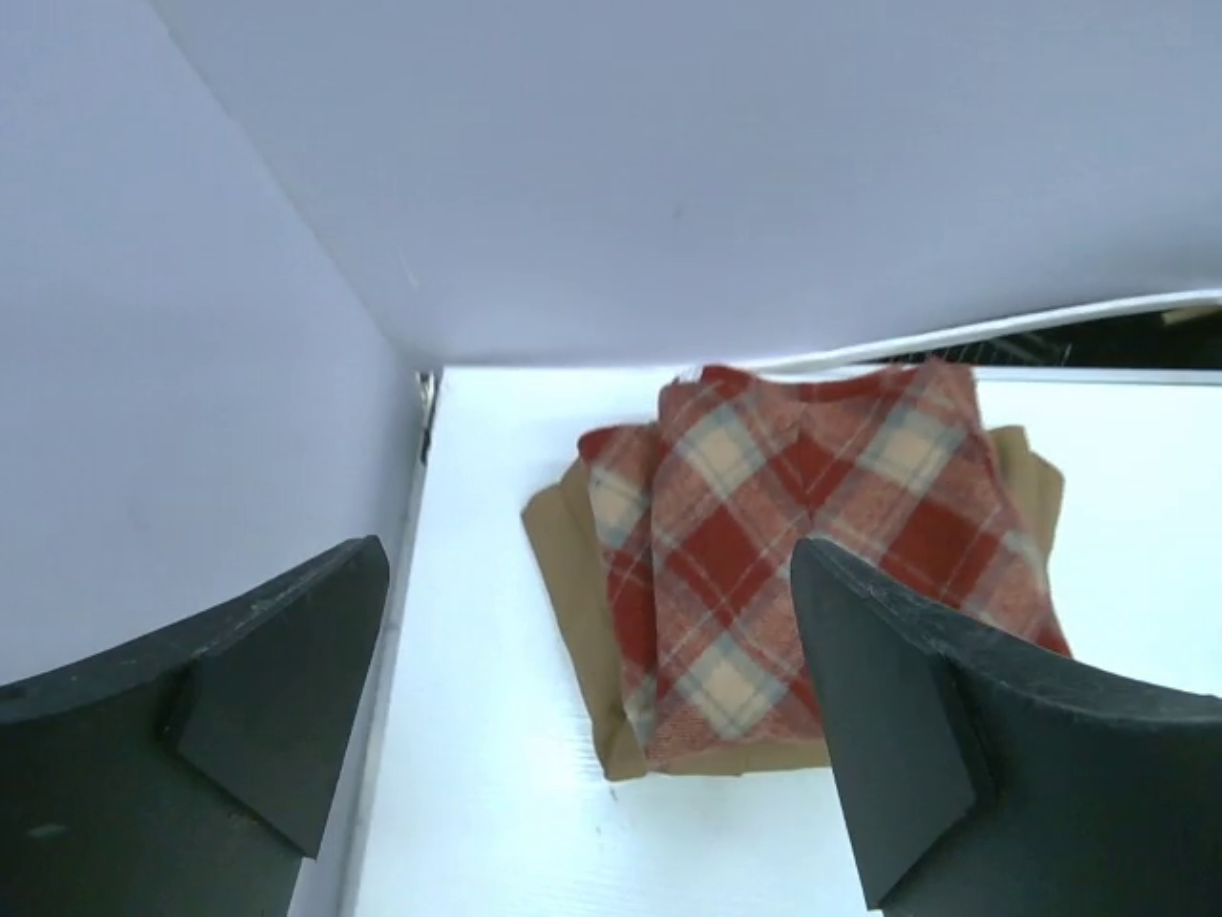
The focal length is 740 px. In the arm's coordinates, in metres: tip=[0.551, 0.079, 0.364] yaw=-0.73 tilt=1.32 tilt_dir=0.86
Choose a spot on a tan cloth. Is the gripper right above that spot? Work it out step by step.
Tan cloth: at (558, 516)
Where the gripper would land: (654, 710)
Gap right in the image ≈ -0.064 m
Gap up in the image ≈ 0.132 m
Image right, in the arm's axes = (cos(yaw), sin(yaw)) = (cos(-0.73), sin(-0.73)) = (0.745, -0.667)
Image up, in the arm's axes = (-sin(yaw), cos(yaw)) = (0.667, 0.745)
Move = gap right × image right + gap up × image up = -0.064 × (0.745, -0.667) + 0.132 × (0.667, 0.745) = (0.040, 0.141) m
New position = tip + move = (0.551, 0.079) + (0.040, 0.141) = (0.591, 0.220) m
Length of the move = √(0.040² + 0.141²) = 0.147 m
Lined up (within 0.02 m)? 0.147 ≥ 0.02, so no
